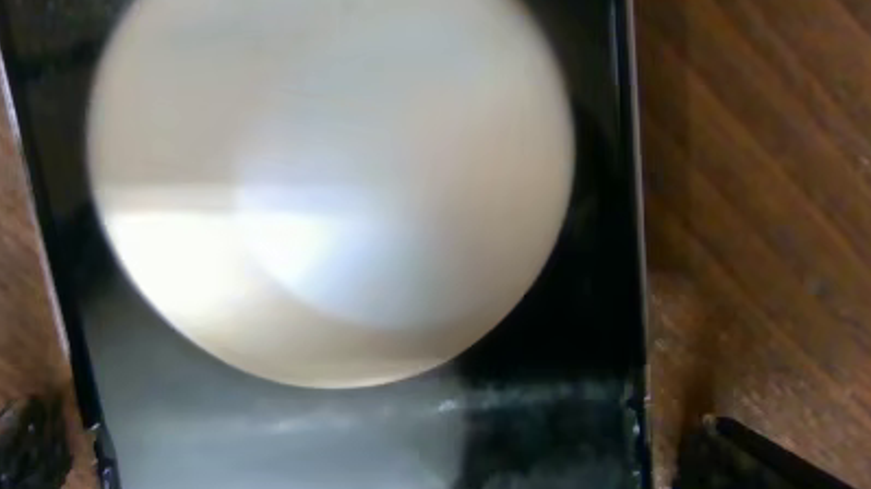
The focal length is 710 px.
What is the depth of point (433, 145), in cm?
8.7
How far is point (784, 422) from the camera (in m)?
0.10
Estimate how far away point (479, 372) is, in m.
0.10
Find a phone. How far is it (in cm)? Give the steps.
Location: (455, 481)
Opposite edges: (35, 205), (637, 189)
Size in the image = √((637 − 35)² + (205 − 189)²) = 602 px
True size ≈ 7.8 cm
Depth = focal length × true size / size in the image = 710 × 7.8 / 602 = 9.2 cm
